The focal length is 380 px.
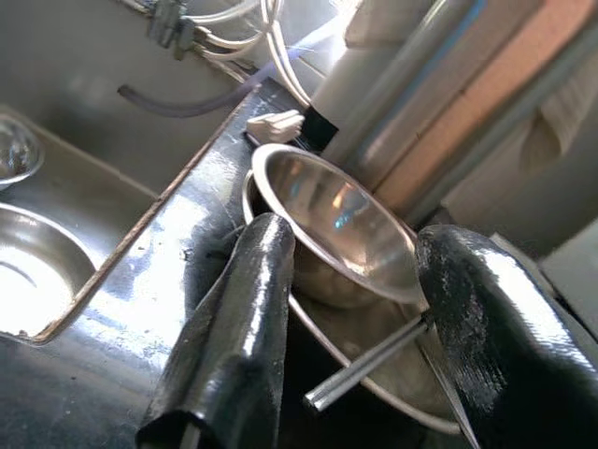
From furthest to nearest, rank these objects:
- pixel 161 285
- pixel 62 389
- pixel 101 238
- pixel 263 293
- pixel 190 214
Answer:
pixel 101 238, pixel 190 214, pixel 161 285, pixel 62 389, pixel 263 293

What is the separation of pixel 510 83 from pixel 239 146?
0.676 ft

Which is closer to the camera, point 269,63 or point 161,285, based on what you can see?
point 161,285

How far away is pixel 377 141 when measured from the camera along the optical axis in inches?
12.62

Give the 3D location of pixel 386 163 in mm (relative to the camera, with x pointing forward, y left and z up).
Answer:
(323, -72, 50)

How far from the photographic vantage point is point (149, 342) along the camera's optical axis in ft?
0.384

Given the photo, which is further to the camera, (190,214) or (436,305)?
(190,214)

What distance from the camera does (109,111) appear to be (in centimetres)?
49.7

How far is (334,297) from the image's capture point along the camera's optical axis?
189mm

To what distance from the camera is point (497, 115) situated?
0.952 feet

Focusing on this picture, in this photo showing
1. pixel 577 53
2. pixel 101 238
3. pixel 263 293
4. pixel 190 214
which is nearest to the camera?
pixel 263 293

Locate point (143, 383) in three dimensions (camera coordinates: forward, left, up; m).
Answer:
(0.107, 0.045, -0.046)

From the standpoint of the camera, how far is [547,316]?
0.060 m

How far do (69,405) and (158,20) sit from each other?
34.3cm

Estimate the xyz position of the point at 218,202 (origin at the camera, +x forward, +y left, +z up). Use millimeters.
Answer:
(209, 46, 11)

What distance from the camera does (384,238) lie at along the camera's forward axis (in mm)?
265

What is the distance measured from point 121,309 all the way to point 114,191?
1.410 ft

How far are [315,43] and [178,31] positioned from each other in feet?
0.655

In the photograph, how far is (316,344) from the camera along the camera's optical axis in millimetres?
141

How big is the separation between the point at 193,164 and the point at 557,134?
1.028ft

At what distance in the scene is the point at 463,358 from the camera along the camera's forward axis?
6.7 centimetres

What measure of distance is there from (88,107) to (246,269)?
1.737 feet

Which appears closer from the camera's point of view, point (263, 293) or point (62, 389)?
point (263, 293)
